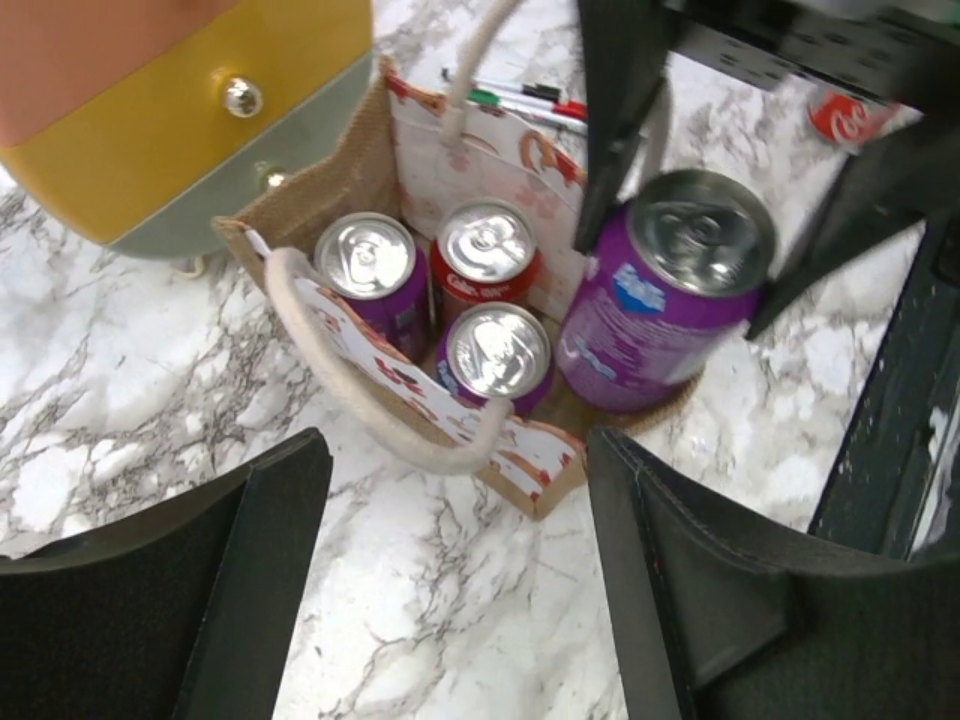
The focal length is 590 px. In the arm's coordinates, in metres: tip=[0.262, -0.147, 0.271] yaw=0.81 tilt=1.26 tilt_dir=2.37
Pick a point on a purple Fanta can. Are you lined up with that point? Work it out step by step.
Purple Fanta can: at (678, 266)
Going straight down, the gripper lands at: (459, 540)
Offset right in the image ≈ 0.075 m
Offset up in the image ≈ 0.068 m
Image right, in the arm's axes = (cos(yaw), sin(yaw)) = (cos(0.81), sin(0.81)) = (0.689, 0.724)
Image up, in the arm's axes = (-sin(yaw), cos(yaw)) = (-0.724, 0.689)
Move = offset right × image right + offset up × image up = 0.075 × (0.689, 0.724) + 0.068 × (-0.724, 0.689) = (0.002, 0.101) m
Target = tip + move = (0.262, -0.147) + (0.002, 0.101) = (0.264, -0.046) m
Length of the move = √(0.002² + 0.101²) = 0.101 m
Lined up (within 0.02 m)? 0.101 ≥ 0.02, so no
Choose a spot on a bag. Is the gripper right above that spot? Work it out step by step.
Bag: at (417, 153)
Going straight down, the gripper lands at: (459, 540)
Offset right in the image ≈ -0.028 m
Offset up in the image ≈ 0.218 m
Image right, in the arm's axes = (cos(yaw), sin(yaw)) = (cos(0.81), sin(0.81)) = (0.689, 0.724)
Image up, in the arm's axes = (-sin(yaw), cos(yaw)) = (-0.724, 0.689)
Move = offset right × image right + offset up × image up = -0.028 × (0.689, 0.724) + 0.218 × (-0.724, 0.689) = (-0.177, 0.130) m
Target = tip + move = (0.262, -0.147) + (-0.177, 0.130) = (0.085, -0.017) m
Length of the move = √((-0.177)² + 0.130²) = 0.220 m
Lined up (within 0.02 m)? 0.220 ≥ 0.02, so no
